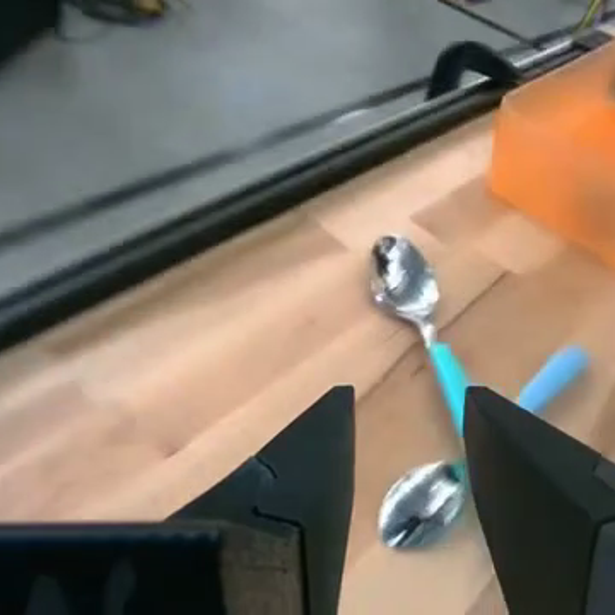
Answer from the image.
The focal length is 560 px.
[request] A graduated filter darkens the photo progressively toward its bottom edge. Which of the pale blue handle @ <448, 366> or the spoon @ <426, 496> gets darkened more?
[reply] the spoon
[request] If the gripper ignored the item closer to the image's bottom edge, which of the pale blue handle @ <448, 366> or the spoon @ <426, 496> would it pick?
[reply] the pale blue handle
